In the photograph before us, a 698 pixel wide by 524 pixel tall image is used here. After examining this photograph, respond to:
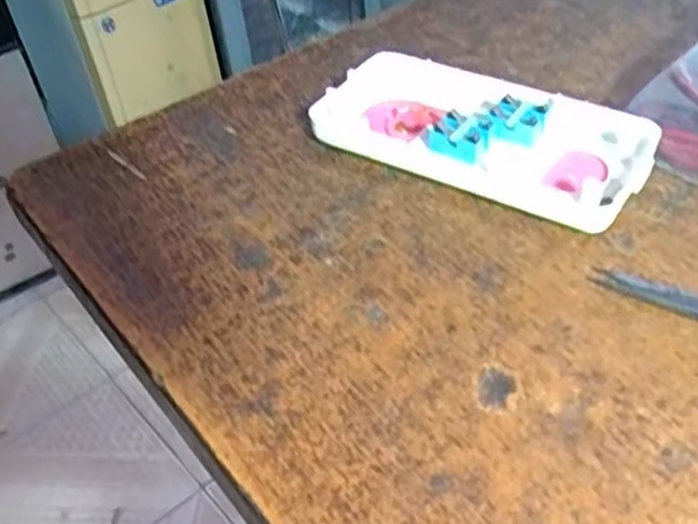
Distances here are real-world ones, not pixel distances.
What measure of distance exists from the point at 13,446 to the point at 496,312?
121.2cm

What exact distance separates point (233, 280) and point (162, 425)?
1055 mm

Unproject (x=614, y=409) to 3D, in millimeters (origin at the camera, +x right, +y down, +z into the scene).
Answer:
(75, 42, 211)

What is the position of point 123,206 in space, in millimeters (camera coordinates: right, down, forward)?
(-88, -22, 292)

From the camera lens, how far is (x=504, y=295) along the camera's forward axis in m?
0.246

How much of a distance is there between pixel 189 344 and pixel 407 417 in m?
0.075

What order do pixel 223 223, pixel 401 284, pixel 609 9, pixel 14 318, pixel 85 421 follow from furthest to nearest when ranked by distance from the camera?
pixel 14 318 > pixel 85 421 > pixel 609 9 > pixel 223 223 > pixel 401 284

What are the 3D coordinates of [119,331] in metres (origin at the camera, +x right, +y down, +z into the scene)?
(-0.077, 0.023, 0.249)

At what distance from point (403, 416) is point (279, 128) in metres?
0.158

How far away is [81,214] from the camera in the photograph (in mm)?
290

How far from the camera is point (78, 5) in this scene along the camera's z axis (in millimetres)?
1323

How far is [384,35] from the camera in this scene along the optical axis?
0.385 metres

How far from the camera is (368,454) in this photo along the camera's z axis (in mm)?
206

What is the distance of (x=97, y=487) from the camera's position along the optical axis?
120.2cm

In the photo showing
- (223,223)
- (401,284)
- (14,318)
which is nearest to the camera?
(401,284)

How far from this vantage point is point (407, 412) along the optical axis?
0.215 metres

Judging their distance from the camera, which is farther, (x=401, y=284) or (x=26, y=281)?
(x=26, y=281)

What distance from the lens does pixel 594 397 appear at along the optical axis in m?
0.214

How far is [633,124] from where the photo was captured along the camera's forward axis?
11.37 inches

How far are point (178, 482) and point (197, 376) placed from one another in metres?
1.021

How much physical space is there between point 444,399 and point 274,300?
6.9cm

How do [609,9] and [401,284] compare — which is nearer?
[401,284]

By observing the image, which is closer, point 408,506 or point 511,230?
point 408,506
